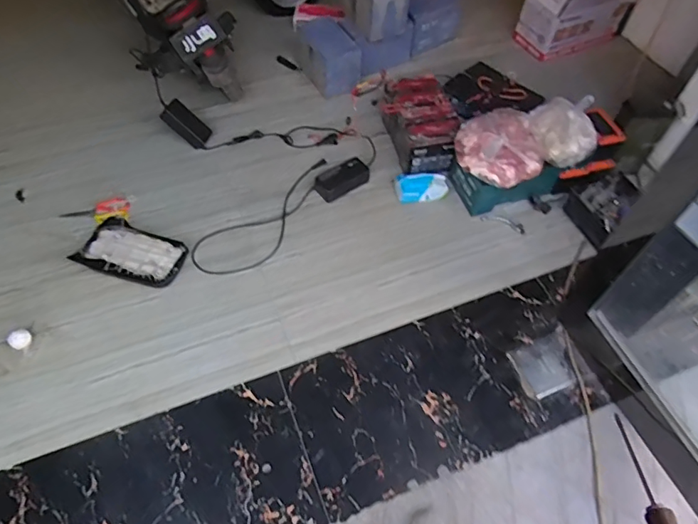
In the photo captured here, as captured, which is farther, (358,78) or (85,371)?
(358,78)

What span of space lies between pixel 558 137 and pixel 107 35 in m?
1.701

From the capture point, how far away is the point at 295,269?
1445 mm

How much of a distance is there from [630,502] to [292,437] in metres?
0.814

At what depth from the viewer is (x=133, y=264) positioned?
139.8 cm

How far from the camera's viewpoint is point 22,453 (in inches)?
44.59

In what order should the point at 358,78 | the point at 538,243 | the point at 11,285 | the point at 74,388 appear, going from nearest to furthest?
the point at 74,388, the point at 11,285, the point at 538,243, the point at 358,78

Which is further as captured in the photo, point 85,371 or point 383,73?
point 383,73

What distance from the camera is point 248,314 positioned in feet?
4.370

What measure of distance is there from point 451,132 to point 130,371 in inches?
45.07

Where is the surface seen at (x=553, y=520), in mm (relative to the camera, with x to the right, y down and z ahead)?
(473, 598, 1154)

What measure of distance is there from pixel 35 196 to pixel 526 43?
6.484ft

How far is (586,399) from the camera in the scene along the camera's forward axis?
1.266 meters

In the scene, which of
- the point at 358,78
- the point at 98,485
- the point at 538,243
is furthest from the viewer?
the point at 358,78

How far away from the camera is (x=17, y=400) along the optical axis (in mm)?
1210

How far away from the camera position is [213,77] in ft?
5.259

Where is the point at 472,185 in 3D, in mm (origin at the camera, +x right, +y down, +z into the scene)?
(396, -244, 1595)

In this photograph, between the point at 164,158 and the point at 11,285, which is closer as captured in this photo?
the point at 11,285

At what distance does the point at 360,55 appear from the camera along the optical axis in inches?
73.48

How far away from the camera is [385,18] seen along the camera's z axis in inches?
70.20

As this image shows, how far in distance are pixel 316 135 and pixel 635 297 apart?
113.2 centimetres

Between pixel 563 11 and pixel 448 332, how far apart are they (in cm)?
147.2

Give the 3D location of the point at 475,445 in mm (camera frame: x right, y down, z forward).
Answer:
(302, 437, 1192)
